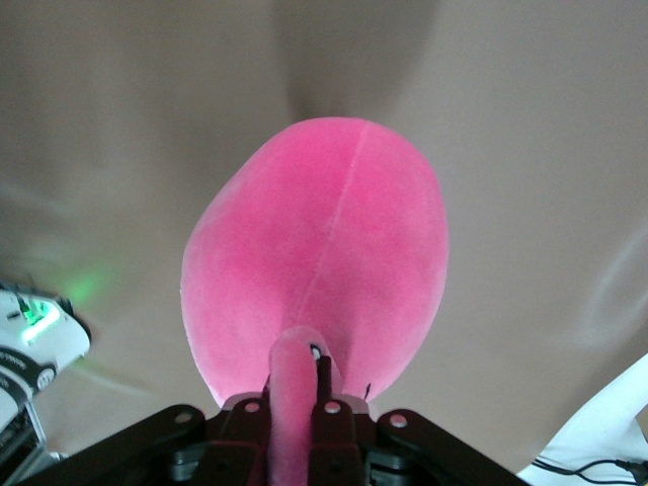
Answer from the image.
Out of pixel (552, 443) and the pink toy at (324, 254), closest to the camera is the pink toy at (324, 254).
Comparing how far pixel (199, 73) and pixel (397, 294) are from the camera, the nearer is pixel (397, 294).
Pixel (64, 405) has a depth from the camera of 40 in.
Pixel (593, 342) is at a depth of 23 in.
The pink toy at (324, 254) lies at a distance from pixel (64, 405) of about 45 in.
